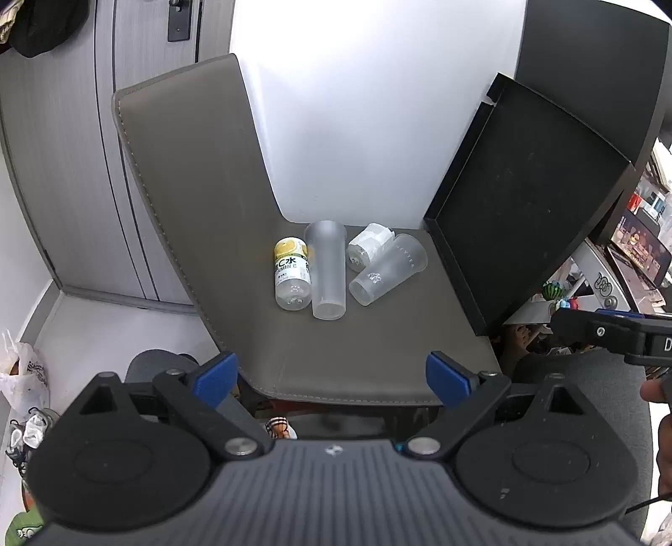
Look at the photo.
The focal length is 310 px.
Q1. At what distance from the camera does the black open box at column 529, row 209 appear? A rough figure will do.
A1. 44 cm.

Q2. How far is the yellow-labelled bottle at column 291, row 273 from where the picture was taken? A rough figure will do.
A2. That's 50 cm.

Q3. distance from camera to the spot at column 521, row 263? A rough figure will do.
A3. It's about 45 cm away.

Q4. Straight-line distance, the yellow-labelled bottle at column 291, row 273 to the small white-labelled bottle at column 370, row 246? A rough figure will do.
A4. Estimated: 16 cm.

Q5. From the spot at column 85, row 304, how far is the grey chair seat at column 378, row 360? A rough figure will do.
A5. My estimate is 131 cm.

Q6. Camera distance of the tall cup at column 326, row 271? A rough figure will do.
A6. Roughly 53 cm from the viewpoint.

Q7. the small white-labelled bottle at column 370, row 246 further than 40 cm from cam
A7. Yep

Q8. Find the distance between the grey chair seat at column 378, row 360 and the camera. A rough figure will do.
A8. 47 cm or so.

